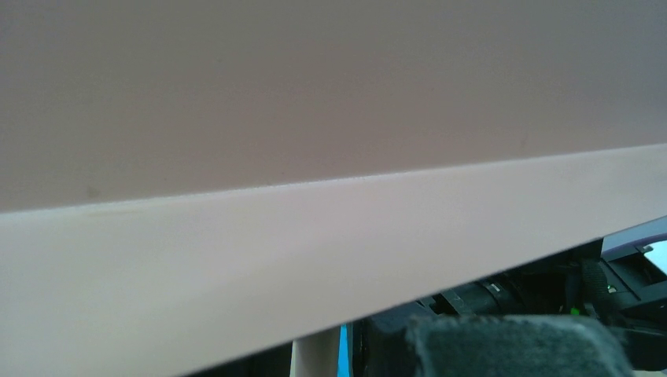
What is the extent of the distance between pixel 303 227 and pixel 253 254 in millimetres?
13

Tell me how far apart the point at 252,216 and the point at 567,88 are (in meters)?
0.120

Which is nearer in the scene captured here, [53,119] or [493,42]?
[53,119]

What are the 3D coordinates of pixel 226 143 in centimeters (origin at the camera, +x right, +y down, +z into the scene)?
(-2.5, -1.1, 7.5)

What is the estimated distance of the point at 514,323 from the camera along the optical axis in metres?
0.034

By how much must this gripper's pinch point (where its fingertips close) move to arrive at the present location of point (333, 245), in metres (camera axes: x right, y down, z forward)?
(0.007, -0.013, -0.081)

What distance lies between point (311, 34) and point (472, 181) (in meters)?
0.062

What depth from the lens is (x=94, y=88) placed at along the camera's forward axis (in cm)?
6.2

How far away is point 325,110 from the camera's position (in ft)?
0.272

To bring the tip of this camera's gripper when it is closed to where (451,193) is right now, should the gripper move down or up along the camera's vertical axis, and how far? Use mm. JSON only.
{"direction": "up", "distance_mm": 24}

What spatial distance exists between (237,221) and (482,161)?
3.20 inches

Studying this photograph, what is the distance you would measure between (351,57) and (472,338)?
0.069 m

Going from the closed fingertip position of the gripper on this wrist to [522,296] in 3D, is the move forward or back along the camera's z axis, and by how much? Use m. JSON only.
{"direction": "forward", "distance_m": 0.108}

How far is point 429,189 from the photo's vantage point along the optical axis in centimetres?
9.3

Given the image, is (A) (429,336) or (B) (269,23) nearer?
(A) (429,336)

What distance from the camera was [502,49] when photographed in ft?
0.336

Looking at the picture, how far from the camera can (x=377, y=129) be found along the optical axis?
3.58 inches

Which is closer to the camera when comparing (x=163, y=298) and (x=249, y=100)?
(x=163, y=298)

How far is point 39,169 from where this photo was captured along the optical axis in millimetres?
61

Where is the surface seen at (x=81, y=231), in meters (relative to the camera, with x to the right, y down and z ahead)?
(-0.045, 0.007, 0.059)

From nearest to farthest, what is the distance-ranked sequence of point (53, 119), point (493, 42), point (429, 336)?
1. point (429, 336)
2. point (53, 119)
3. point (493, 42)

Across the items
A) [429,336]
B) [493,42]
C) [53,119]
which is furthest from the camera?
[493,42]

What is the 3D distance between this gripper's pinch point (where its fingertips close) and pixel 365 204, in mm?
71

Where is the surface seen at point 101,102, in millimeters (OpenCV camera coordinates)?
(-44, -17, 63)

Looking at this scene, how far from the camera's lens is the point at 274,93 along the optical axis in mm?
77

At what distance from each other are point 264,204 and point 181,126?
2.4 centimetres

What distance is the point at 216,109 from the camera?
0.237ft
